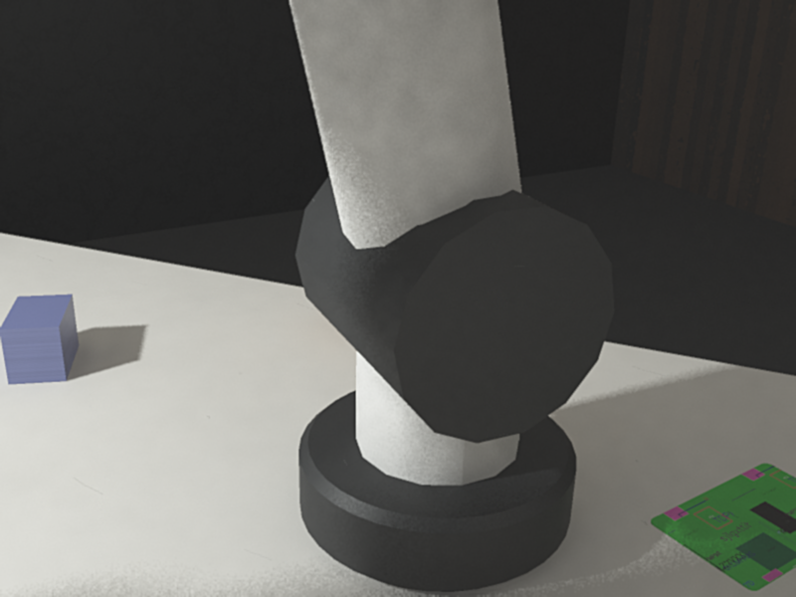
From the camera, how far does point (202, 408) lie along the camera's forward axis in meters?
0.476

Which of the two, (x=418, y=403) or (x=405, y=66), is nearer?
(x=405, y=66)

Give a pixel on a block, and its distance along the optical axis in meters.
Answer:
[40, 339], 0.488 meters

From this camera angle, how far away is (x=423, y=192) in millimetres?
304

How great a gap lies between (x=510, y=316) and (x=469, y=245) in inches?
1.37

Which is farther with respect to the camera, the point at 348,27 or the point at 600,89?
the point at 600,89

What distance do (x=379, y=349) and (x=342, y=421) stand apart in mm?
94

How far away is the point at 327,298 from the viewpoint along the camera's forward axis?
1.173 ft

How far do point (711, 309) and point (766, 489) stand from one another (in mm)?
2254

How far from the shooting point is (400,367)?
30.4 centimetres

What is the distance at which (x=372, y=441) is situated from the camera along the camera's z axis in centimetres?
36.5

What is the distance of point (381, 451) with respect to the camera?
1.187 ft

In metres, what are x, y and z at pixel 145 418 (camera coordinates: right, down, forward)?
(-0.131, 0.062, 0.466)

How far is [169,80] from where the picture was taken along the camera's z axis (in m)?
2.912

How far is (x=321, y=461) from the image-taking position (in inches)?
14.59

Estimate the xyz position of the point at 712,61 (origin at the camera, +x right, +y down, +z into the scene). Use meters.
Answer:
(1.215, -0.916, 3.462)

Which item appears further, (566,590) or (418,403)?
(566,590)

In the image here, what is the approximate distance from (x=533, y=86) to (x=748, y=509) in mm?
3431
